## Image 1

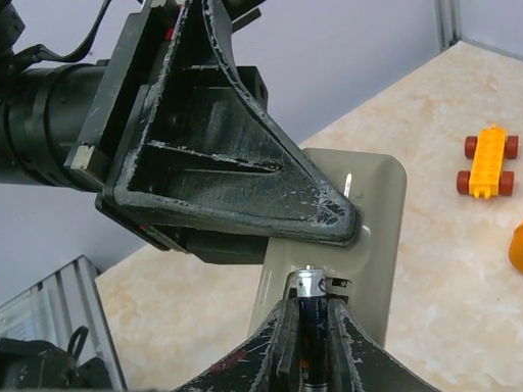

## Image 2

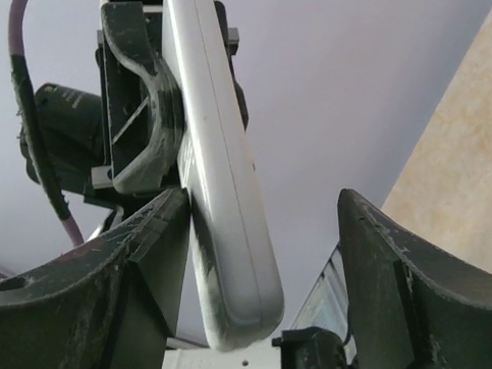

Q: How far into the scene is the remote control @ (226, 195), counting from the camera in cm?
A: About 12.3 cm.
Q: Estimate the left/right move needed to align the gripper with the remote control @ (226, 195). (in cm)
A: 0.9 cm to the left.
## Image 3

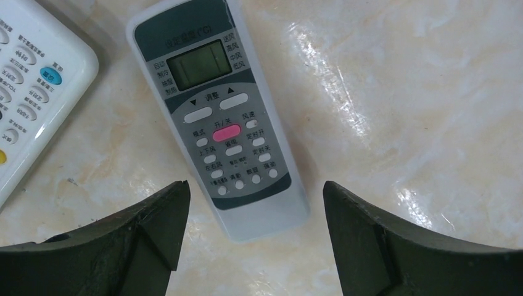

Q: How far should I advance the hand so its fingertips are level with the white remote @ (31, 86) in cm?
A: About 1.9 cm.
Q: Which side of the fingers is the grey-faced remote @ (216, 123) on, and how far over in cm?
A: 1.9 cm to the left.
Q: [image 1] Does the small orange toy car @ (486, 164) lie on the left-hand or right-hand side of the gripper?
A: Right.
